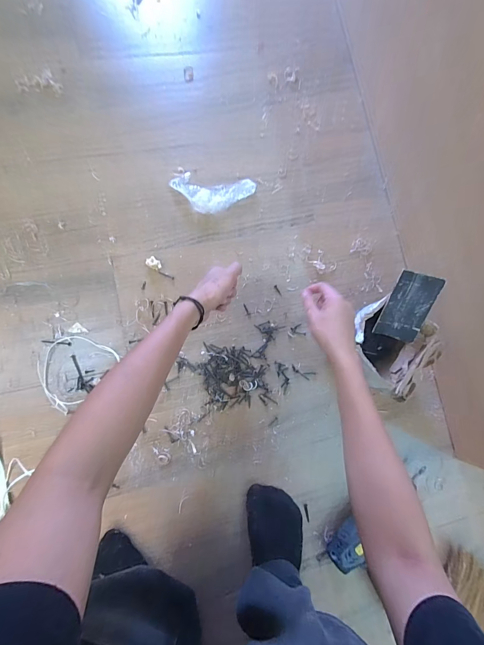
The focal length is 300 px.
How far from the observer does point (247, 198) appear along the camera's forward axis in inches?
22.91

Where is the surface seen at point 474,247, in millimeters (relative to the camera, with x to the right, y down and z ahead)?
(356, -115, 458)

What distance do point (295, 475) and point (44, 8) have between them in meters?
0.997

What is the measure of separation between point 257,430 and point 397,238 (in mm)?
474

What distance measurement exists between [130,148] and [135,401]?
50.5 cm

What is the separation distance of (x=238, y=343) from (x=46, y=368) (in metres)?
0.329

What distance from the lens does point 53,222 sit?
53.1 cm

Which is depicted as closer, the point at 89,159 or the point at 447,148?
the point at 447,148

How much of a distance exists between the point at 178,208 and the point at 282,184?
211mm

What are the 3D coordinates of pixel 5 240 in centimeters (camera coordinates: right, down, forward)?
(-40.7, -14.2, 51.6)

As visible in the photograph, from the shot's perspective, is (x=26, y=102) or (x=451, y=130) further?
(x=26, y=102)

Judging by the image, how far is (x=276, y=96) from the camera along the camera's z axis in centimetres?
62.0

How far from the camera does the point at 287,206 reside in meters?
0.593

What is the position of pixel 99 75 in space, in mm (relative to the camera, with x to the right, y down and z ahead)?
(-276, -477, 580)

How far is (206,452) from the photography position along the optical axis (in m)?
0.522

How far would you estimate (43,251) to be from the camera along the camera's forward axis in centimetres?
52.6

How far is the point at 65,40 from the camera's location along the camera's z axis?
57.5 centimetres

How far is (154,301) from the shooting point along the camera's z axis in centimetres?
54.1

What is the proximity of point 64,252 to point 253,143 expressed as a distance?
0.421 metres

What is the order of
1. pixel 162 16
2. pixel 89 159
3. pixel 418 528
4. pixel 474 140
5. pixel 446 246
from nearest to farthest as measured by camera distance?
pixel 418 528 < pixel 474 140 < pixel 446 246 < pixel 89 159 < pixel 162 16

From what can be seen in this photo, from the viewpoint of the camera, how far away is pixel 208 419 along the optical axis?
52.7 centimetres

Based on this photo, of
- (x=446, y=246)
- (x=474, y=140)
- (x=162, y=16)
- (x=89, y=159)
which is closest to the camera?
(x=474, y=140)
